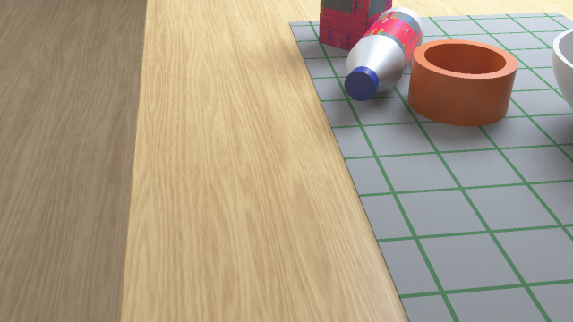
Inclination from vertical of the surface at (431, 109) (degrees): 0
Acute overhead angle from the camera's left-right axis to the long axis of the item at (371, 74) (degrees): 68
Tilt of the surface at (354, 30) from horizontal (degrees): 90
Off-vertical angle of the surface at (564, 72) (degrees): 11
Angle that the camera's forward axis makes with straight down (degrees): 58
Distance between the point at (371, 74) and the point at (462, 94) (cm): 8
